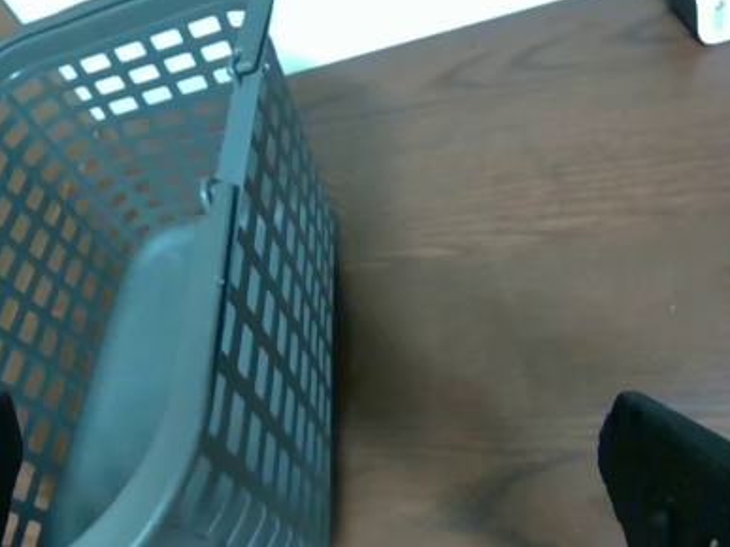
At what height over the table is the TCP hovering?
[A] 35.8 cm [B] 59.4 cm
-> A
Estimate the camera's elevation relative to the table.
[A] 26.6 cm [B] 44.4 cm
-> B
